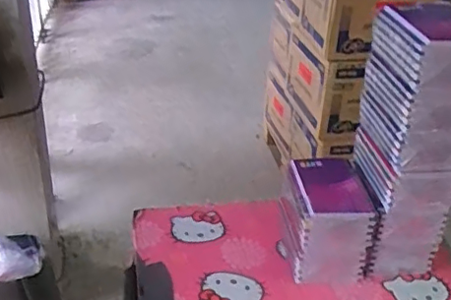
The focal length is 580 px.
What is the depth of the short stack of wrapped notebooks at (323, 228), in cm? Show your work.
Endpoints: (329, 157), (329, 283)
True span ≈ 17.2 cm
Span in pixels = 283 - 157 = 126 px
Distance from the camera = focal length * true span / span in pixels = 580 * 17.2 / 126 = 79.2 cm
